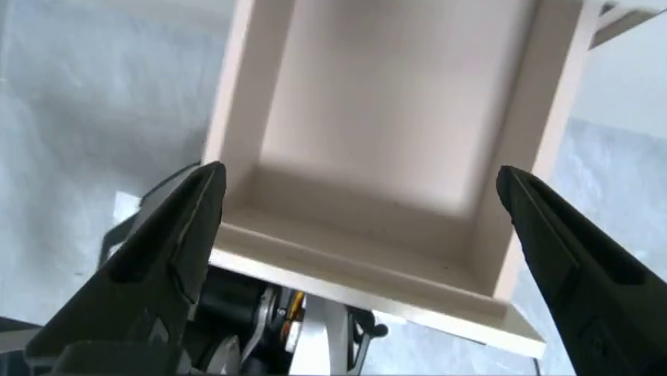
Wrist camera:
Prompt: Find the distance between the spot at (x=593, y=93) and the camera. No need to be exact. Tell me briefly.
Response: About 22 inches.

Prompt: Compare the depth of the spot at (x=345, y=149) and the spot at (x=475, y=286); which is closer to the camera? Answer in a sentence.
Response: The spot at (x=475, y=286) is closer to the camera.

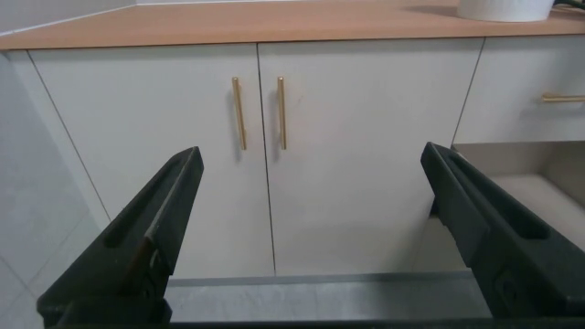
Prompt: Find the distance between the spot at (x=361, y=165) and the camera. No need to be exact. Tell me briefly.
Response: About 25 inches.

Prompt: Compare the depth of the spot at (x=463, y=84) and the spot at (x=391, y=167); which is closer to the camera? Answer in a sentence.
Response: The spot at (x=463, y=84) is closer to the camera.

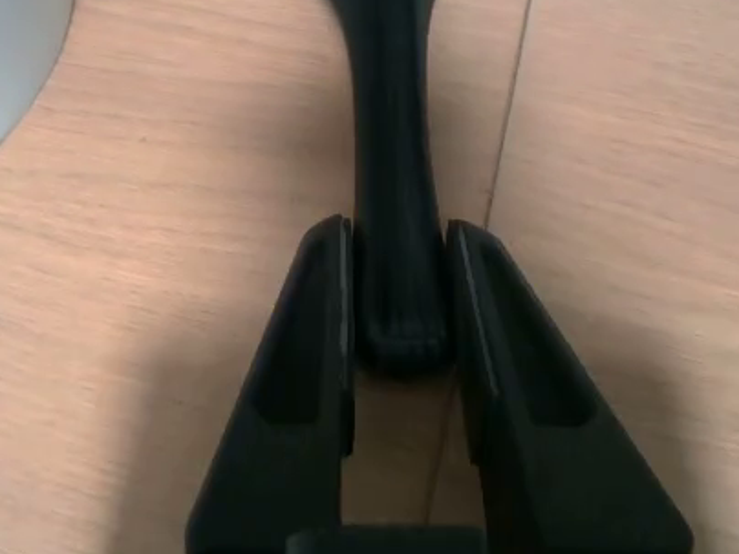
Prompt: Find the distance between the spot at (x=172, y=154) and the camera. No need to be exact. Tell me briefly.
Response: About 6 inches.

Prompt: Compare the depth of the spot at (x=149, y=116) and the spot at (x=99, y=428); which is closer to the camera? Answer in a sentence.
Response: The spot at (x=99, y=428) is closer to the camera.

